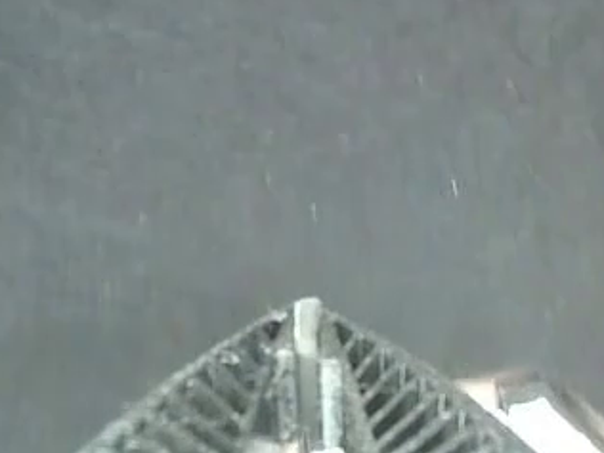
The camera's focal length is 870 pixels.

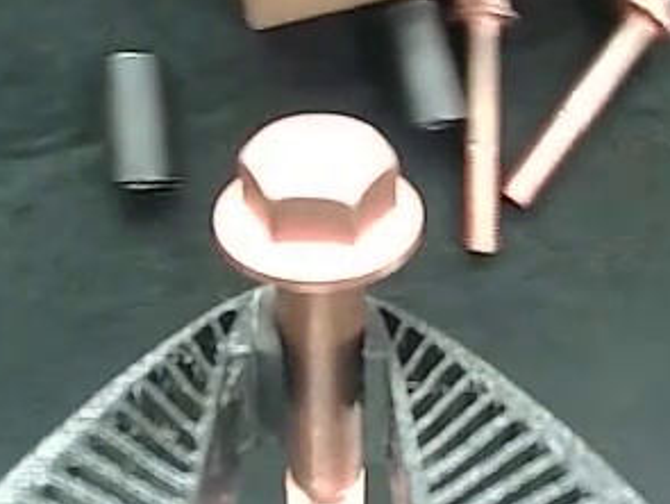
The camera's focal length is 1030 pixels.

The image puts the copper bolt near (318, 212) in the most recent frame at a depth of 4.2 inches.
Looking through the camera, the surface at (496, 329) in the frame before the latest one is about 8.6 inches away.
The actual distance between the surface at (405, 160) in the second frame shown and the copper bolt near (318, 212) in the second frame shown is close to 7.5 inches.
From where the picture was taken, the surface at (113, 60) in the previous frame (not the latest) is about 8.1 inches away.
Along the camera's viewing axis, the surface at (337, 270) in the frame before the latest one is 8.6 inches out.
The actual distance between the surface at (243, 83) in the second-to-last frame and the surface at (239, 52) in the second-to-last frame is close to 0.3 inches.
